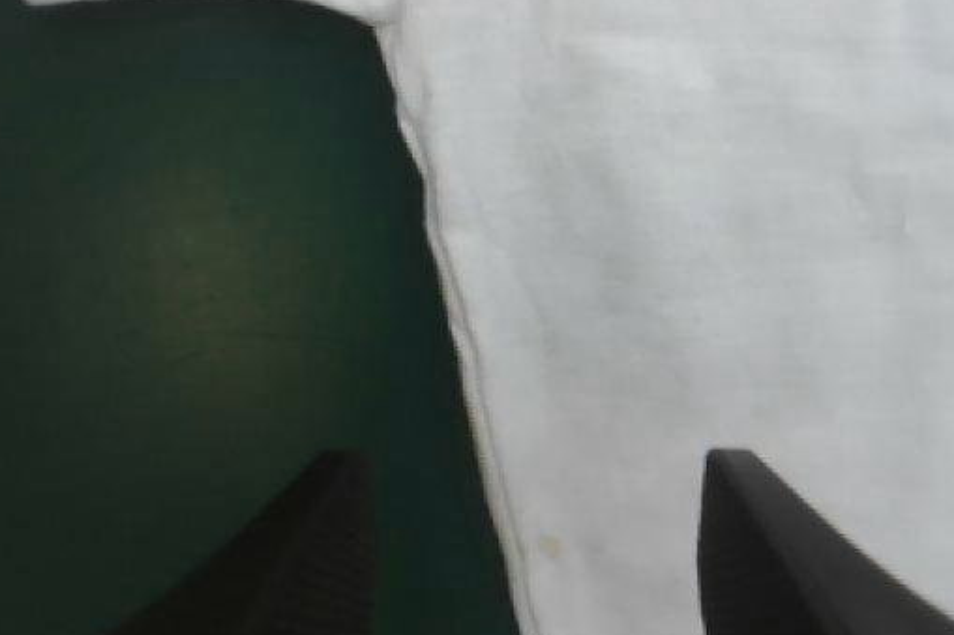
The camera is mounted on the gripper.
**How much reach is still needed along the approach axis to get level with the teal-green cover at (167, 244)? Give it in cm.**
6.0

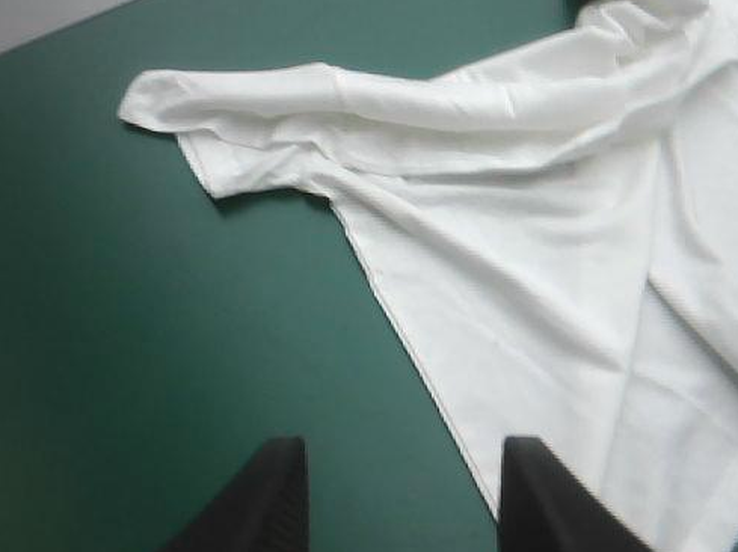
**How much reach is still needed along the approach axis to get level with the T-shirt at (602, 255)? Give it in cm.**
37.9

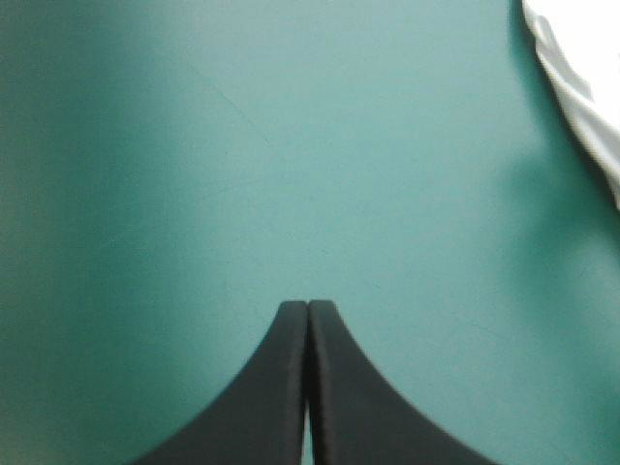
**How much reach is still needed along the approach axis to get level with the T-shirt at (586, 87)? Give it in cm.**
35.9

